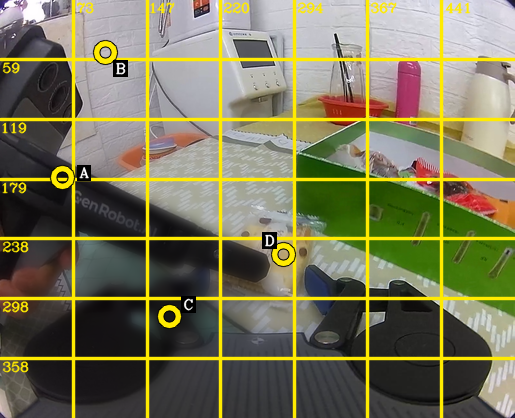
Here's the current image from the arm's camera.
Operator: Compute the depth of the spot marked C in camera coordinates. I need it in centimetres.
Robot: 6.5 cm.
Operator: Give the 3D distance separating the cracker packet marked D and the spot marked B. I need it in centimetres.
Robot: 100.0 cm.
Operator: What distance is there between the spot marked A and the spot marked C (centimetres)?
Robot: 5.7 cm.
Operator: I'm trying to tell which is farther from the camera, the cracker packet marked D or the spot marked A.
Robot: The cracker packet marked D.
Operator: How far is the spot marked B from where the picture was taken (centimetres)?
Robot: 63.3 cm.
